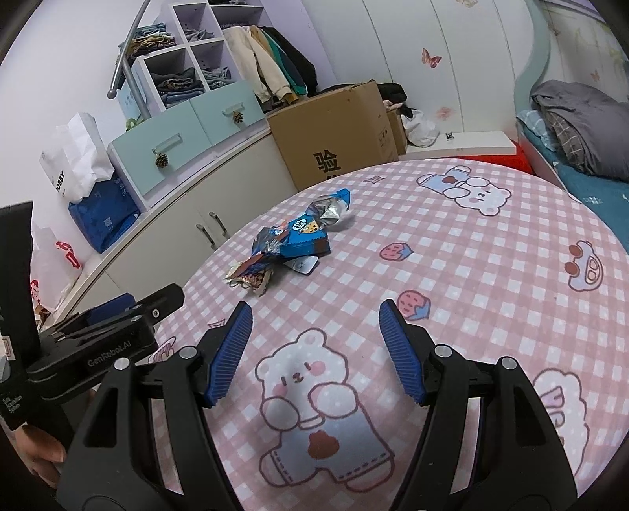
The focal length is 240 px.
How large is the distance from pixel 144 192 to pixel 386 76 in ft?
4.67

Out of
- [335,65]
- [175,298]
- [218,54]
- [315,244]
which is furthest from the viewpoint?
[335,65]

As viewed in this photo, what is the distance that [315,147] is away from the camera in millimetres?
979

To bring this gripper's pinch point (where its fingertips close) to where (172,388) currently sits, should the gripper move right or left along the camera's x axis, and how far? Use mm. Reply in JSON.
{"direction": "left", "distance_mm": 45}

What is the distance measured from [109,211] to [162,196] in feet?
0.71

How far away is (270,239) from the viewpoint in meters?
0.23

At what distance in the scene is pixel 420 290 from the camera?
0.602 feet

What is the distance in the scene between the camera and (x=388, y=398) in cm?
12.6

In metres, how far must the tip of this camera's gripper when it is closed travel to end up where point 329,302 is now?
0.09

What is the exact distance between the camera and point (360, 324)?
181mm

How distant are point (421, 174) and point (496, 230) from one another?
0.532 ft

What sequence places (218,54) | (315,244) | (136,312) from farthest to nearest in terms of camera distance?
(218,54) → (315,244) → (136,312)

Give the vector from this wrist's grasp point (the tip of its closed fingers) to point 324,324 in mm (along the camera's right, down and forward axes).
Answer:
(6, 32, 65)

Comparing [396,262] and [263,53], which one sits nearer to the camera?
[396,262]

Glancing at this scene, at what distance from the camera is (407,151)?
1.20m

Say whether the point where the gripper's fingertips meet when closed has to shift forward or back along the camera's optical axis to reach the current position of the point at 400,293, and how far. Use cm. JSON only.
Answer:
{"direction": "forward", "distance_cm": 5.9}

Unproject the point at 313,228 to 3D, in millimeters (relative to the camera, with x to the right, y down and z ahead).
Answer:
(-2, -15, 266)

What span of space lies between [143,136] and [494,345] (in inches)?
39.32

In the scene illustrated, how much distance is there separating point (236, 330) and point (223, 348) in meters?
0.01

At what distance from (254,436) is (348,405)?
0.07 m

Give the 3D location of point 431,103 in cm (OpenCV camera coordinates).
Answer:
(70.9, -84.7, 118.1)

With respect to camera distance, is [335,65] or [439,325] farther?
[335,65]

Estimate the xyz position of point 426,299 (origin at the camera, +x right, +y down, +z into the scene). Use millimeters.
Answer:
(88, 46, 174)

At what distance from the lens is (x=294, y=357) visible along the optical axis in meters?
0.18

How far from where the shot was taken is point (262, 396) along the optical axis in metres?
0.16

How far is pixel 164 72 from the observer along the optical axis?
28.92 inches
